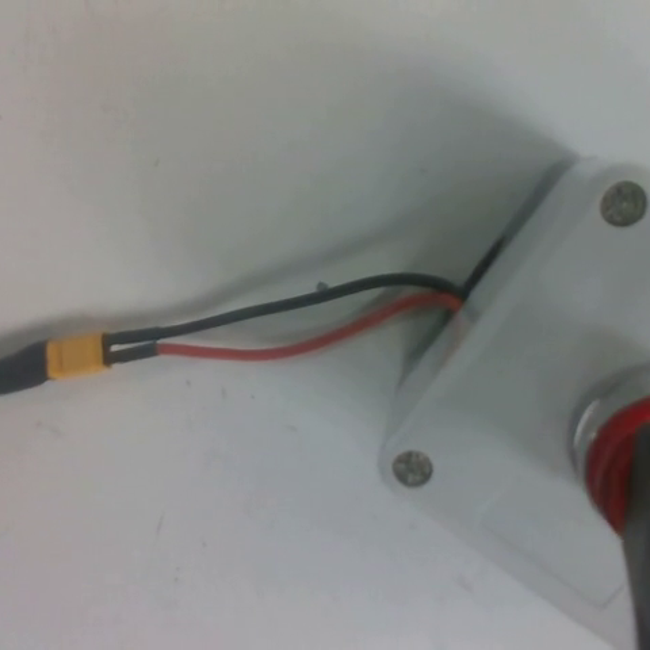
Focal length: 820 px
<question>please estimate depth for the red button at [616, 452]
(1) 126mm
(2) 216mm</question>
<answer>1</answer>
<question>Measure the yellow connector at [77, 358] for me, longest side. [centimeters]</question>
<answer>1.6cm</answer>
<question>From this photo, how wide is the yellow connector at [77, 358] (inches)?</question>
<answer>0.4in</answer>
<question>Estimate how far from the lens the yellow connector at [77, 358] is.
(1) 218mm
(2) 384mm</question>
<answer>1</answer>
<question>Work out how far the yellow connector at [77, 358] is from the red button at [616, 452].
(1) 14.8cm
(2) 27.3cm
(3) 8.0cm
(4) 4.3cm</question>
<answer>1</answer>
